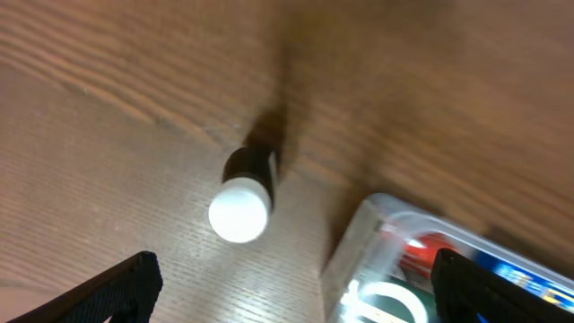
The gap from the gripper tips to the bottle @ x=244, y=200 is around 55 millimeters.
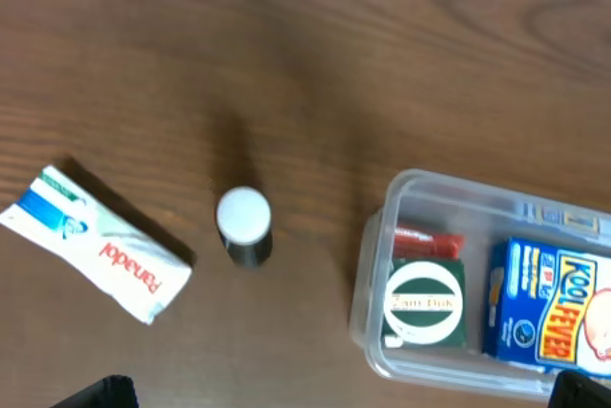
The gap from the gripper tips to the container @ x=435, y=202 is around 242 millimeters.
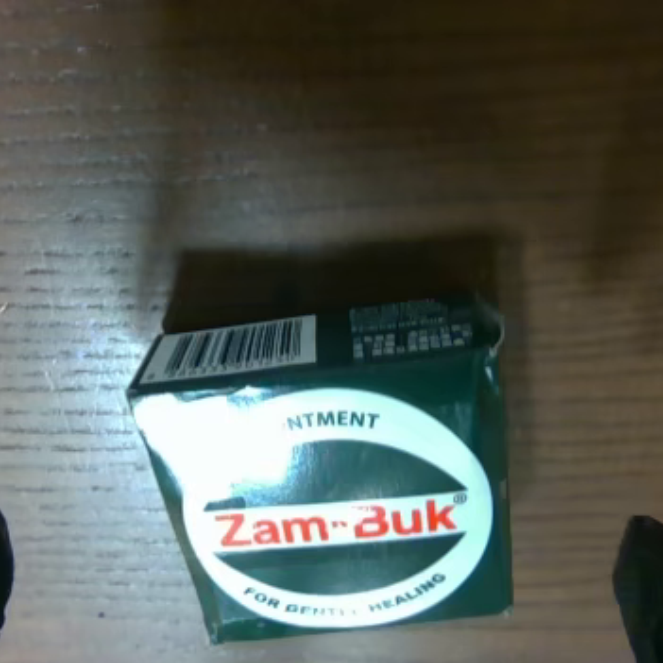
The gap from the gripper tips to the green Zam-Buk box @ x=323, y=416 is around 23 millimeters.
